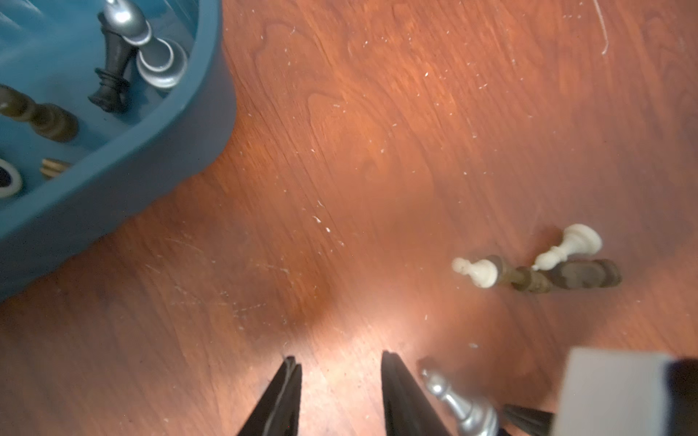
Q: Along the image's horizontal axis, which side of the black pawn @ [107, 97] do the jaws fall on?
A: Right.
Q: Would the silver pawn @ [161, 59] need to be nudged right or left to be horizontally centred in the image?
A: Right.
